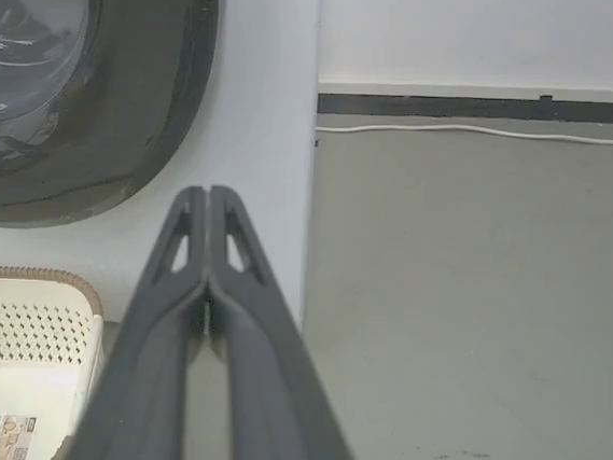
What's the distance to the surface at x=37, y=68 from the camera position?
A) 0.659 m B) 0.256 m C) 1.058 m D) 0.410 m
D
Order the surface at x=481, y=10 and the surface at x=9, y=269 by distance to the camera: which is closest?
A) the surface at x=481, y=10 B) the surface at x=9, y=269
B
What's the camera's distance to the surface at x=569, y=37?
A) 0.911 m B) 0.482 m
A
For this image, determine the depth of the surface at x=473, y=399.
A) 1.134 m B) 0.644 m
B
At what distance from the camera does the surface at x=385, y=191 appear?
A) 0.524 m B) 0.885 m
B
